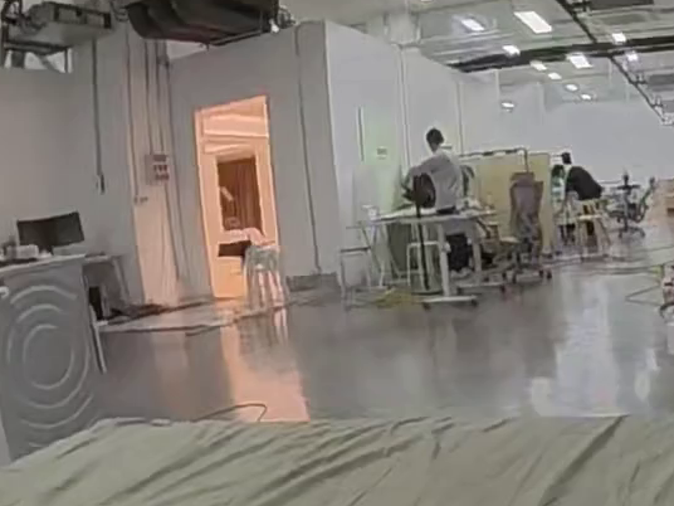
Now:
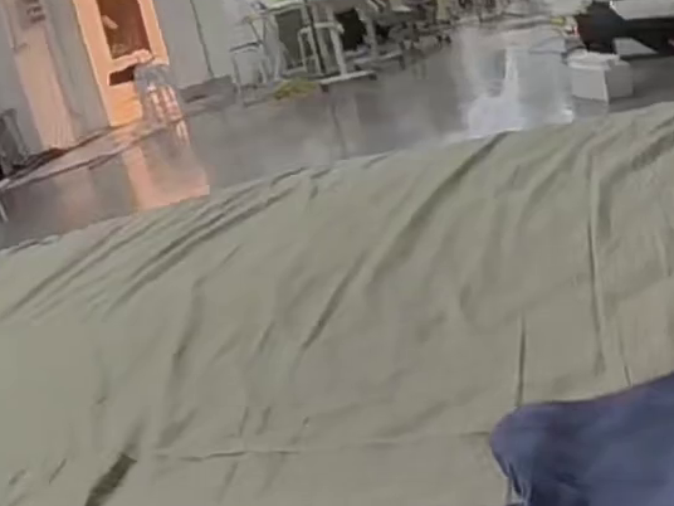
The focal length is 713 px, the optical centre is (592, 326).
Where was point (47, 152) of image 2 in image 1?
[148, 306]
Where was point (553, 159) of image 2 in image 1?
[673, 457]
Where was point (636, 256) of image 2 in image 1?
out of view
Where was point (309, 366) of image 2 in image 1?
out of view
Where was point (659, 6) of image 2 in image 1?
out of view
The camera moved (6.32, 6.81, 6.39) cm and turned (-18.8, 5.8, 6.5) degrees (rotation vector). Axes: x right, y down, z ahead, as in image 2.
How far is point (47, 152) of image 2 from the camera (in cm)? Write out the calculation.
Same point in image 1: (148, 306)
Lens distortion: too large to triangulate
Depth ≈ 586.2 cm
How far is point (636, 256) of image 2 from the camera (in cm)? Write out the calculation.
Same point in image 1: out of view, so can't triangulate
Depth ≈ 63.6 cm
